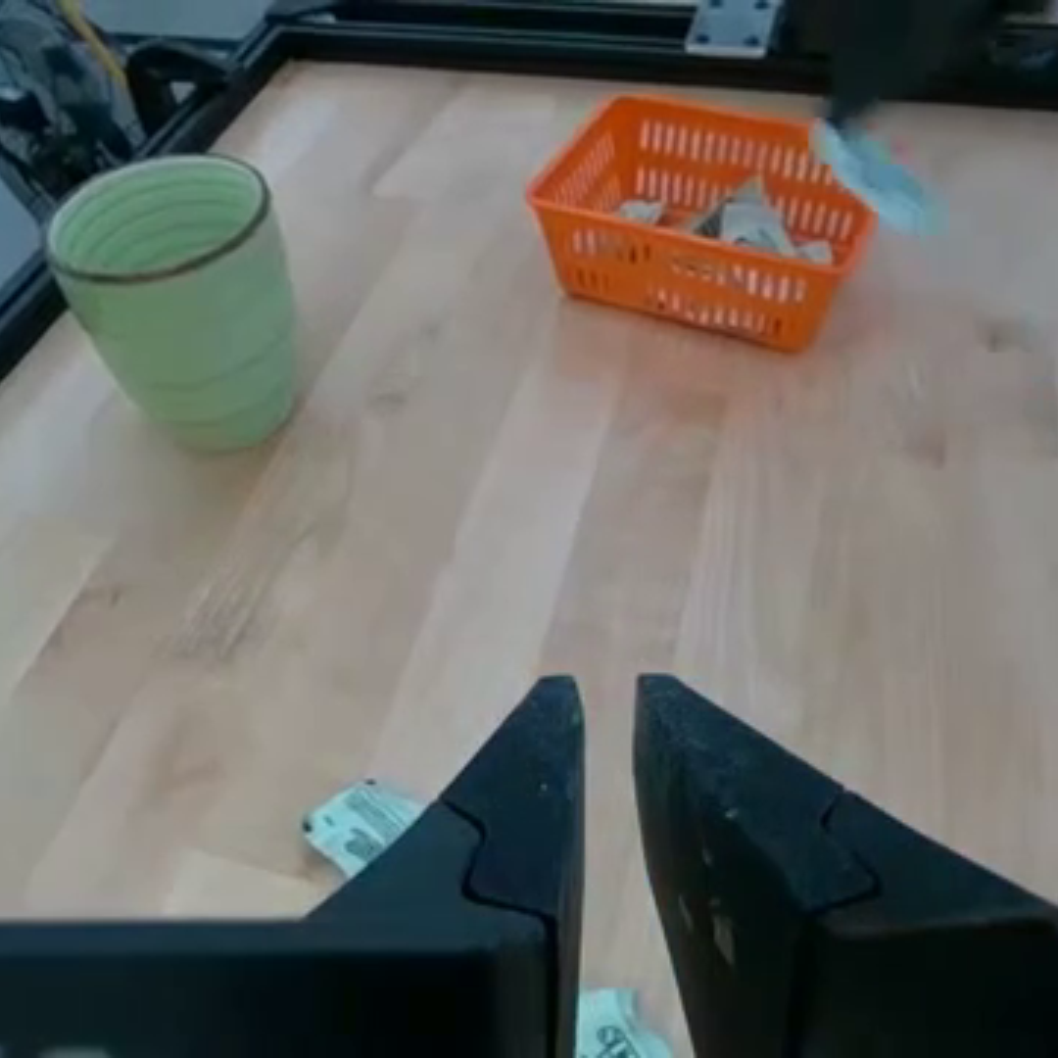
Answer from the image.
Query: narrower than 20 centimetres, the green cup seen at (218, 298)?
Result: Yes
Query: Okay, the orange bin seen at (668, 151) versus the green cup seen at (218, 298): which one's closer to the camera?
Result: That would be the green cup.
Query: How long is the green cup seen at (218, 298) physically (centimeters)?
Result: Maybe 12.0 centimetres.
